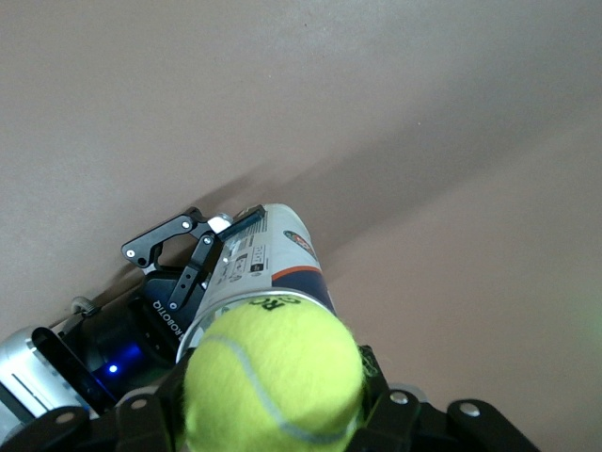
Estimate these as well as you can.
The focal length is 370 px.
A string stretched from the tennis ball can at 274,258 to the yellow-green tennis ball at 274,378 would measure 89 millimeters.
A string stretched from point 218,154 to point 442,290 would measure 272 millimeters.
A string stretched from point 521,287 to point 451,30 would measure 282 millimeters.
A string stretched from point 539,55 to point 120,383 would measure 459 millimeters.
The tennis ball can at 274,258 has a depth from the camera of 190 millimeters.
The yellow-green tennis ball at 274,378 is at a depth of 106 millimeters.
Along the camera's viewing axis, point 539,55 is 336 millimeters out.
